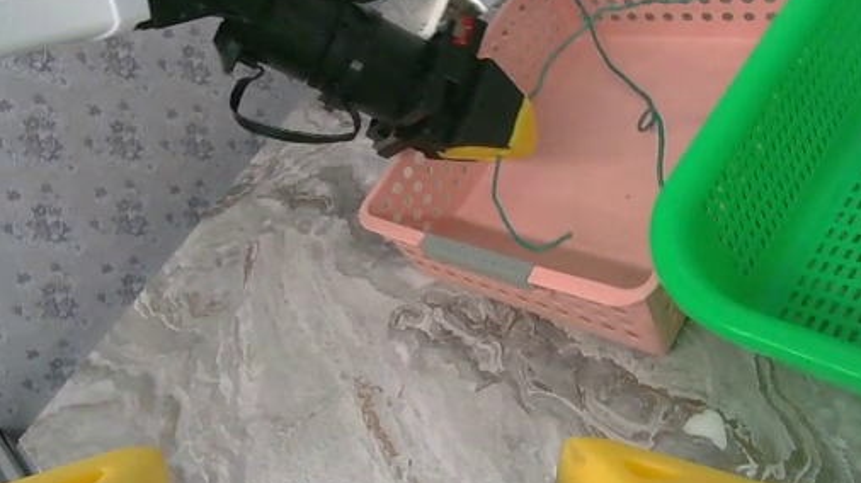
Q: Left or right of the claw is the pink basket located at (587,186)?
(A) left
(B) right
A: B
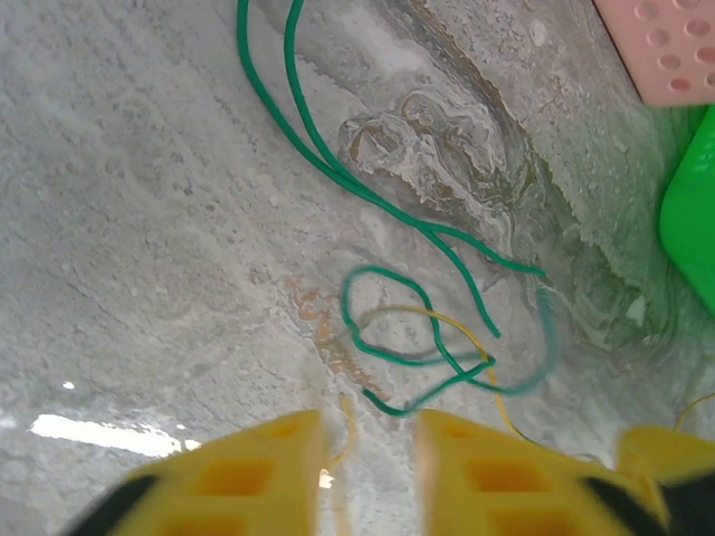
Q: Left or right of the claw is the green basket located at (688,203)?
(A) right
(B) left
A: A
